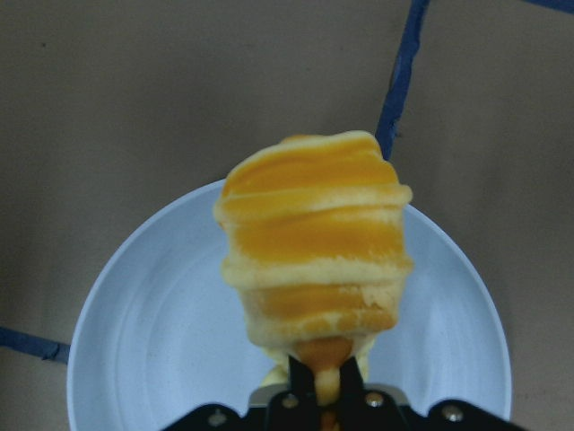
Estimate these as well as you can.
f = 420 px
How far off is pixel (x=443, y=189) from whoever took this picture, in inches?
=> 8.5 inches
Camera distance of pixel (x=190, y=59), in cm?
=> 21.6 centimeters
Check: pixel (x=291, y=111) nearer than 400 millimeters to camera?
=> yes
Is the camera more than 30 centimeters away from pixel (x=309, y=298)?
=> no
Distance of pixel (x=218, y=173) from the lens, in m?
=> 0.217 meters
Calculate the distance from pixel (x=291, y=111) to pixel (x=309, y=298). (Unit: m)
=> 0.122 meters
